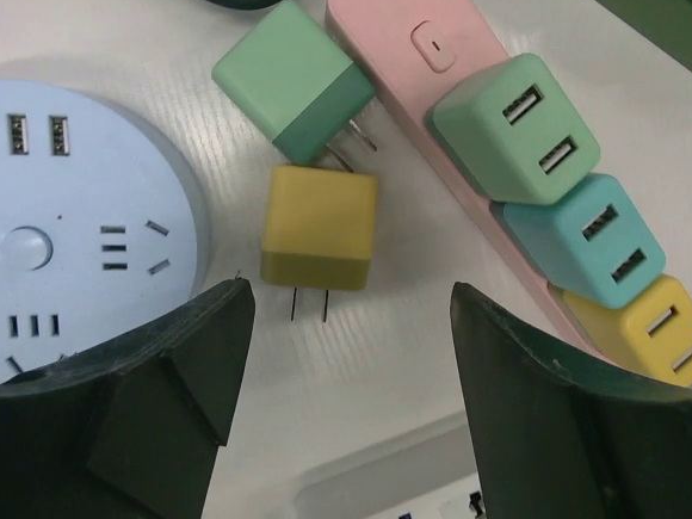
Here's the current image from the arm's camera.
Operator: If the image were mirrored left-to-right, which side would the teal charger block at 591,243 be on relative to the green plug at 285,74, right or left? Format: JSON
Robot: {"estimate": "left"}
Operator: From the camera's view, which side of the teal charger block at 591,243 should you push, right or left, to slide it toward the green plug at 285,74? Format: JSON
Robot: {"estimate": "right"}
